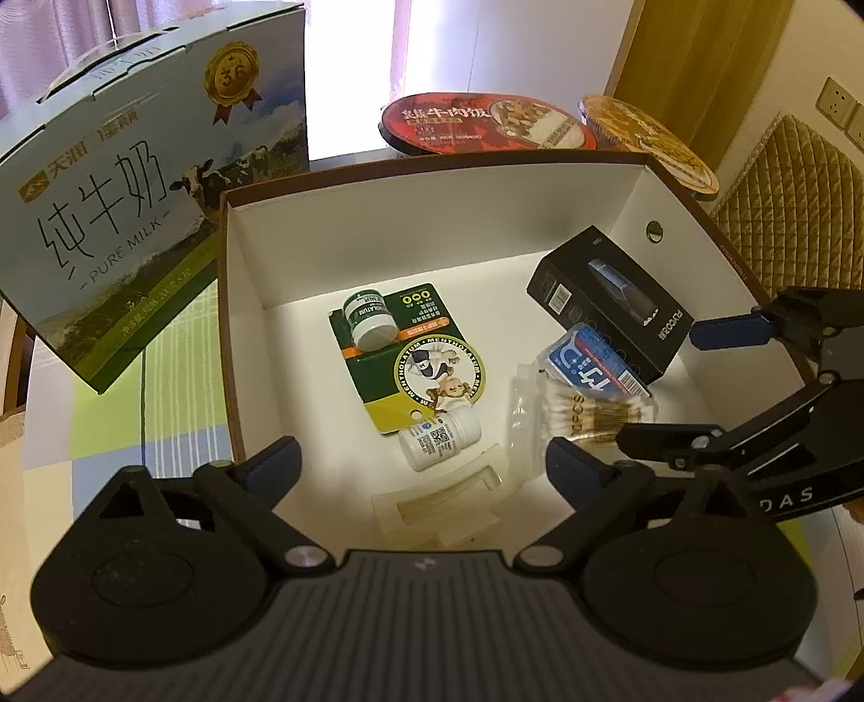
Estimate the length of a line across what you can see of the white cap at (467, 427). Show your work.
Physical size ≈ 2.4 cm
Edge pixels: (458, 407), (474, 442)
Apparent size = √((474 − 458)² + (442 − 407)²) = 38 px
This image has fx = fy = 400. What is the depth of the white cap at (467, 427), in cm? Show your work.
Distance = focal length × physical size / apparent size = 400 × 2.4 / 38 = 25.3 cm
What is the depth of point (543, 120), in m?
0.332
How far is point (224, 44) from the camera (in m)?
0.171
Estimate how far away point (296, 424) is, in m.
0.247
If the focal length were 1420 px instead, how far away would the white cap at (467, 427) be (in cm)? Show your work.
Distance = focal length × physical size / apparent size = 1420 × 2.4 / 38 = 89.7 cm
